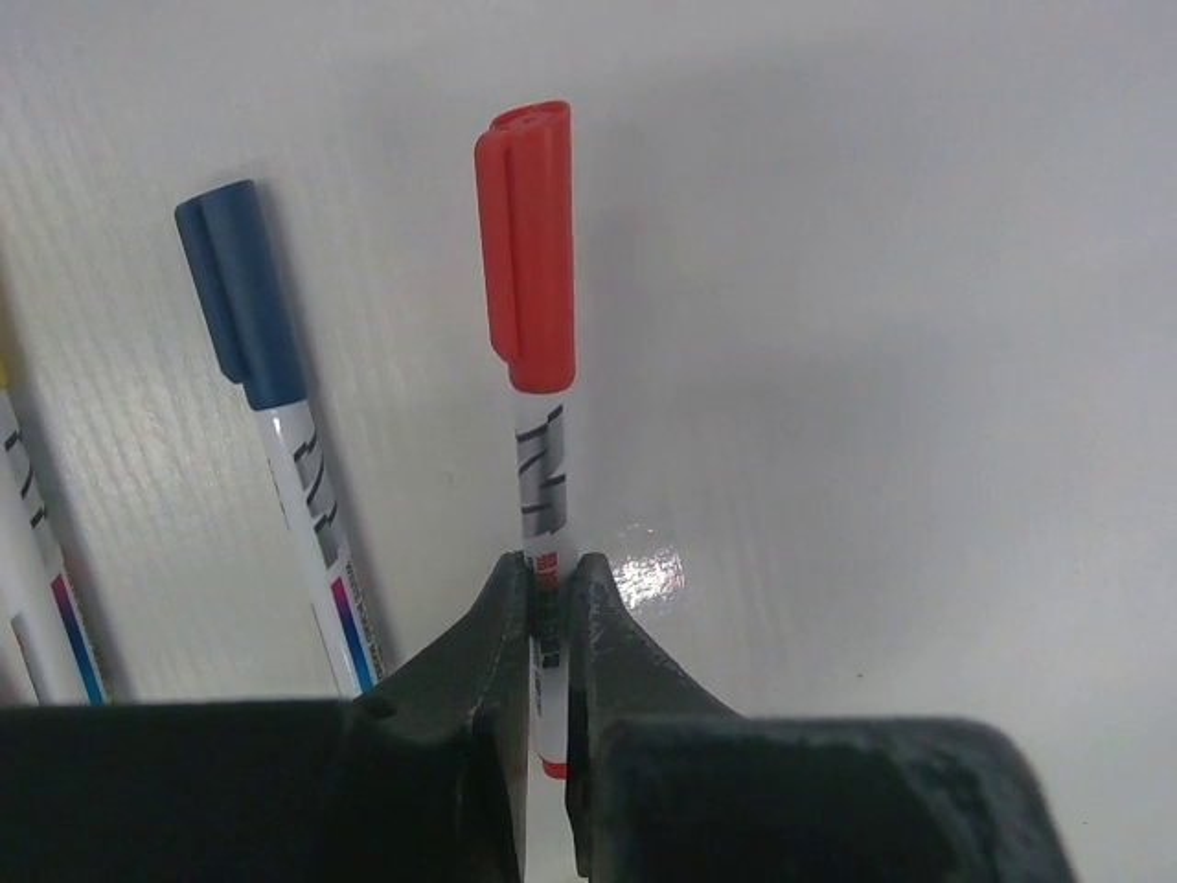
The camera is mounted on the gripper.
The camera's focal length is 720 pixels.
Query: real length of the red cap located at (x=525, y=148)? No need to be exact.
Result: Around 41 mm, longest side.
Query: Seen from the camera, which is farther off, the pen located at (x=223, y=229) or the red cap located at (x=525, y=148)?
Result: Probably the pen.
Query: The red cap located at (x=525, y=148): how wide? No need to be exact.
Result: It's about 13 mm across.
